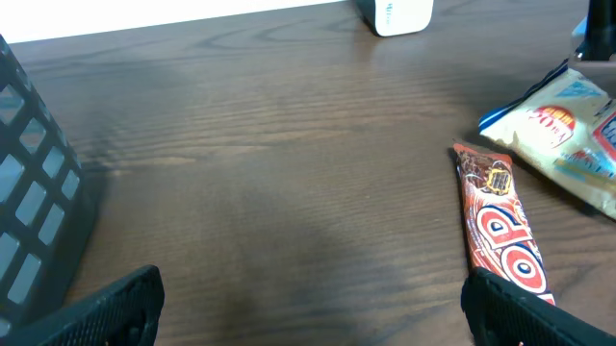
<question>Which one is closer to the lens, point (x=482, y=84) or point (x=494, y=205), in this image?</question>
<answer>Closer: point (x=494, y=205)</answer>
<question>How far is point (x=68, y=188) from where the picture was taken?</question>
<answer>About 8.5 inches from the camera.</answer>
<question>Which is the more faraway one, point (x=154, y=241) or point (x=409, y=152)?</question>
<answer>Point (x=409, y=152) is more distant.</answer>
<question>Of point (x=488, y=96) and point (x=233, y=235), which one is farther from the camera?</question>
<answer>It would be point (x=488, y=96).</answer>
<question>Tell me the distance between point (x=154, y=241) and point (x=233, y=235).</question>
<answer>About 2.5 inches, straight-line.</answer>
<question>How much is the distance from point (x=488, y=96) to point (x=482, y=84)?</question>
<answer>About 1.0 inches, straight-line.</answer>
